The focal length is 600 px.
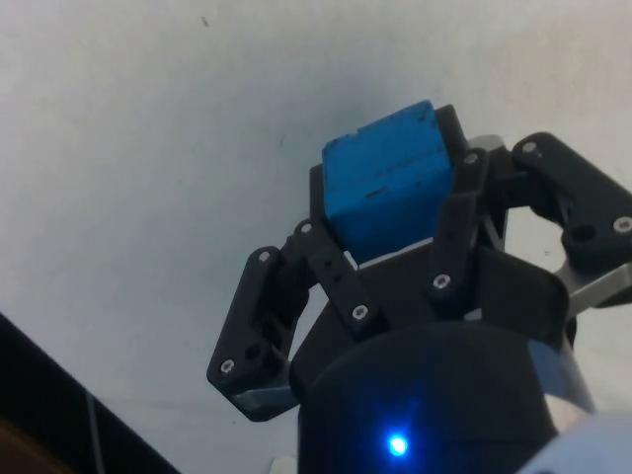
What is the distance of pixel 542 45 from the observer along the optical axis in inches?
12.65

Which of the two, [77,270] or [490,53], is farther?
[77,270]

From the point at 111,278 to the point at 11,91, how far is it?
172 mm

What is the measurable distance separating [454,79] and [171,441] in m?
0.54

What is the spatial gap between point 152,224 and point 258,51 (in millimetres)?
164

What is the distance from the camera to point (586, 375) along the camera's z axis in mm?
549

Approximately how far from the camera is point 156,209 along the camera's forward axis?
42.5cm

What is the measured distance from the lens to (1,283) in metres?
0.50

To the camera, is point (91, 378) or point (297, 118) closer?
point (297, 118)

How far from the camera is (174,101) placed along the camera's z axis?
358 millimetres

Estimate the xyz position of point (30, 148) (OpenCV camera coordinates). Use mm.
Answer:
(-186, -64, 392)

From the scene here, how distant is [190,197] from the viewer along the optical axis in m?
0.41

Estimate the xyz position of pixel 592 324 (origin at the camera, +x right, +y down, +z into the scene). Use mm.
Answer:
(224, 63, 494)

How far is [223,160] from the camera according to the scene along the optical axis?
0.39 metres

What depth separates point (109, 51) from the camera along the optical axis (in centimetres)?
33.8

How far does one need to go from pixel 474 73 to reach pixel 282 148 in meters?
0.12

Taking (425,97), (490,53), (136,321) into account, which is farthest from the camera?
(136,321)

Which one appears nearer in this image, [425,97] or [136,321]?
[425,97]

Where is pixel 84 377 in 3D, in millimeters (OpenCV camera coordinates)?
(-231, 129, 598)

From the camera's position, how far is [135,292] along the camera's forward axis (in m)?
0.50

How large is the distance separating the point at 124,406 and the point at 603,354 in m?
0.47

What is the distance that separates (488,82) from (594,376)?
0.34 meters

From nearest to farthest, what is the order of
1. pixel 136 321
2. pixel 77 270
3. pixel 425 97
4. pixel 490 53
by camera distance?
pixel 490 53, pixel 425 97, pixel 77 270, pixel 136 321
